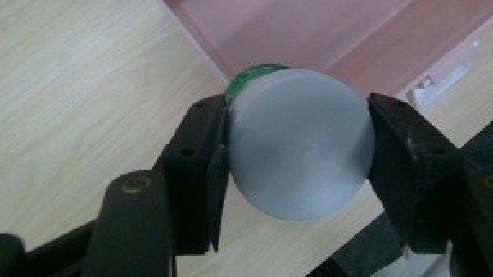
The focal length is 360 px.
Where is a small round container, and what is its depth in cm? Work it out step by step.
Pixel: (300, 120)
Edge pixels: (298, 69), (305, 218)
Size in pixels = √((305 - 298)² + (218 - 69)²) = 149 px
Actual size ≈ 4.0 cm
Distance = focal length × actual size / size in pixels = 360 × 4.0 / 149 = 9.7 cm
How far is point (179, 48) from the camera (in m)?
0.301
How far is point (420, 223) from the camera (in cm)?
7.6
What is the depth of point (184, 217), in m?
0.077
